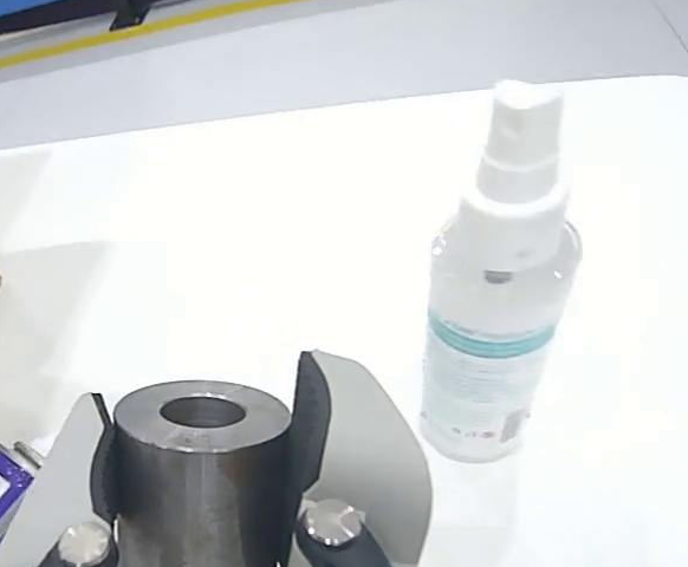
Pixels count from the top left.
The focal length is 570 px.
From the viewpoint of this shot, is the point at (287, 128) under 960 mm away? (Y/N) Y.
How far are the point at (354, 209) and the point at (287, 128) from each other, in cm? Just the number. 10
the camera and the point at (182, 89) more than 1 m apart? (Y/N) Y.
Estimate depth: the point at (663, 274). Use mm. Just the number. 288
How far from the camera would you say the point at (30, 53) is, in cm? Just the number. 222
